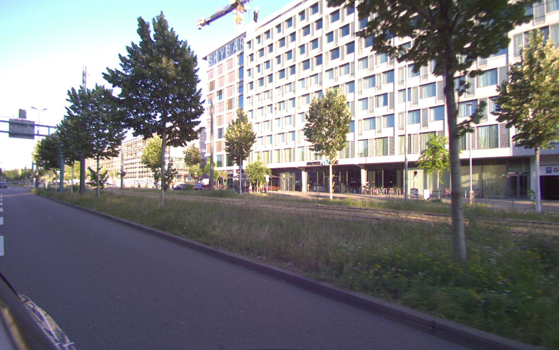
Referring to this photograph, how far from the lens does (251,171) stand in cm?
4419

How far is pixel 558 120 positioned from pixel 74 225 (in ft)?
58.6

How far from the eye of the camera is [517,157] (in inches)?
1171

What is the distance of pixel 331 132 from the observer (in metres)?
18.7

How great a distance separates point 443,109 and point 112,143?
33.0 m

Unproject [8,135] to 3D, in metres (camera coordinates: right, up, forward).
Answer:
(-24.72, 3.49, 26.86)

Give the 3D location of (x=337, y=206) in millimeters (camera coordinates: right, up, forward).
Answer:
(3464, -1734, 16151)

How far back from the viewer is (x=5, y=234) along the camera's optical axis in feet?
27.1

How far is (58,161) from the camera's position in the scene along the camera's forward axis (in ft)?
96.8

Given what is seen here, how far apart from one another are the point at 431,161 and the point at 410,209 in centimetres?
1594

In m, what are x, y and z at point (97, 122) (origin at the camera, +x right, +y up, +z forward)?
(-11.17, 3.19, 18.33)

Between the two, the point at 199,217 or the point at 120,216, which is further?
the point at 120,216

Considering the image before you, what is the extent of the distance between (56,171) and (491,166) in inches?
2124

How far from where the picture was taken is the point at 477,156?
99.7 ft

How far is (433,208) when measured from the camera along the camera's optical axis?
13292 millimetres

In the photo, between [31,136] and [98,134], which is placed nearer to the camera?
[98,134]

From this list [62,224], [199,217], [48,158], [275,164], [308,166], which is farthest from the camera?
[275,164]

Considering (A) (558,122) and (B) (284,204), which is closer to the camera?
(A) (558,122)

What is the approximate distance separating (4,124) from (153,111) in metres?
24.4

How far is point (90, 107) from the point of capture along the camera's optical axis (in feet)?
60.0

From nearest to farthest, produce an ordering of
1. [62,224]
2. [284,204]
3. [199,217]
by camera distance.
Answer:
1. [199,217]
2. [62,224]
3. [284,204]

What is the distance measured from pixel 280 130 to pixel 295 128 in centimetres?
386

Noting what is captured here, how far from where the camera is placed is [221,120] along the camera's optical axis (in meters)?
70.2
